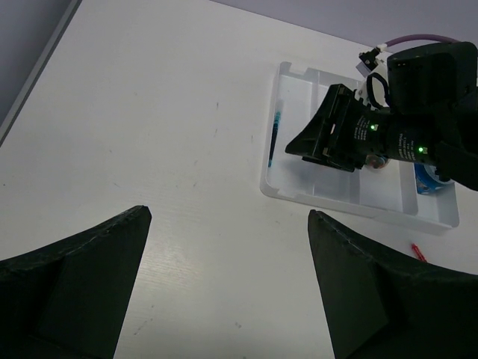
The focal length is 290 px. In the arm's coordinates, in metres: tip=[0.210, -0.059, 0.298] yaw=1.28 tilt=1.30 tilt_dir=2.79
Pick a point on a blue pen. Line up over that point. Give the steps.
Blue pen: at (279, 106)
Going straight down, the gripper lands at: (190, 275)
Gap right in the image ≈ 0.142 m
Gap up in the image ≈ 0.306 m
Image right, in the arm's axes = (cos(yaw), sin(yaw)) = (cos(1.28), sin(1.28)) = (0.287, 0.958)
Image up, in the arm's axes = (-sin(yaw), cos(yaw)) = (-0.958, 0.287)
Move = gap right × image right + gap up × image up = 0.142 × (0.287, 0.958) + 0.306 × (-0.958, 0.287) = (-0.252, 0.224) m
New position = tip + move = (0.210, -0.059) + (-0.252, 0.224) = (-0.042, 0.165) m
Length of the move = √((-0.252)² + 0.224²) = 0.337 m
Already lined up (within 0.02 m)? 0.337 ≥ 0.02, so no
